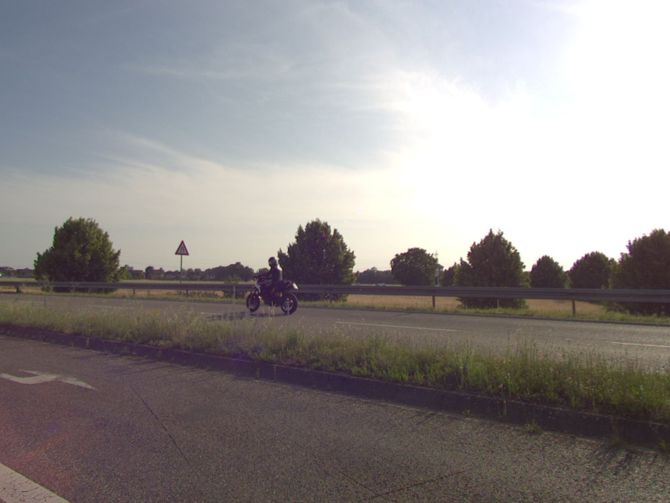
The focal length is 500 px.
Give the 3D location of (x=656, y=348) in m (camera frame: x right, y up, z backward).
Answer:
(5.35, -1.59, -9.12)

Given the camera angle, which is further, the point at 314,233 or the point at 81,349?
the point at 314,233

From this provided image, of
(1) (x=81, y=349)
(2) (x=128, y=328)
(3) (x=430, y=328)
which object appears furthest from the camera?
(3) (x=430, y=328)

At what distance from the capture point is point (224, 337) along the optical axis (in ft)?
26.6

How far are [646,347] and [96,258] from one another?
33.6 m

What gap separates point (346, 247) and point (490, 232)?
31.1 ft

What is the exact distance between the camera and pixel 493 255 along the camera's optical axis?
3310 cm

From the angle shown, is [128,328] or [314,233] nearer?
[128,328]

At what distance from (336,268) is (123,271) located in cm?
1712

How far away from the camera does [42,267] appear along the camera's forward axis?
106 ft

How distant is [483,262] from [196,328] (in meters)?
27.5

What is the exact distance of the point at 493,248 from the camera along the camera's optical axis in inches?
1307

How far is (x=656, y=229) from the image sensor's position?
4039 centimetres

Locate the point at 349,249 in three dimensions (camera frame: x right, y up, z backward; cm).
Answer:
(86, 12, -3264)

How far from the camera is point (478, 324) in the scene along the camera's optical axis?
12.7 metres

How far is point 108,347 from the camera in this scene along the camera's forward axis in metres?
8.58

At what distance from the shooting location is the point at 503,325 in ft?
41.4

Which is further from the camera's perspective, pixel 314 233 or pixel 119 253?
pixel 119 253

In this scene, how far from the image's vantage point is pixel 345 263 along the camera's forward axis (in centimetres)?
3071

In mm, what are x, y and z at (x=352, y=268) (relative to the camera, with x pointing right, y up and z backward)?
(1006, -1017, -31592)

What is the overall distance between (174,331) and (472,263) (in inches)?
1071

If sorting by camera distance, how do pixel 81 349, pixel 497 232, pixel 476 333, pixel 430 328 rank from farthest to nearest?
pixel 497 232, pixel 430 328, pixel 476 333, pixel 81 349

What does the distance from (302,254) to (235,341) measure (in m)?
22.8
